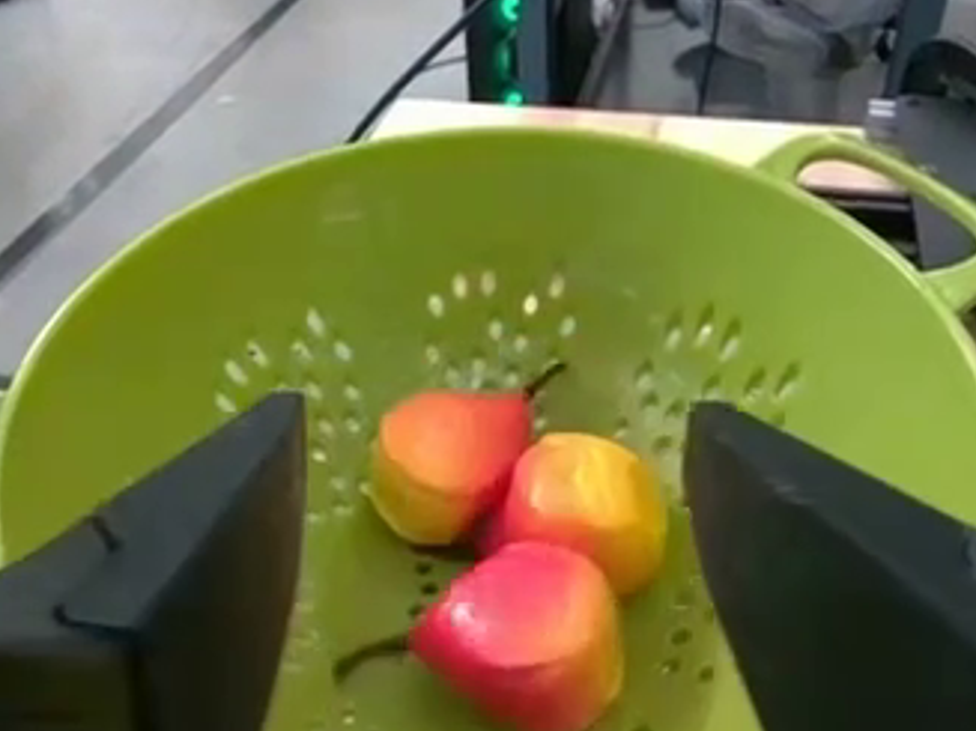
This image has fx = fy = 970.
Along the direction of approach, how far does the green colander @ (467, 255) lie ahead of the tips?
Close to 108 mm.
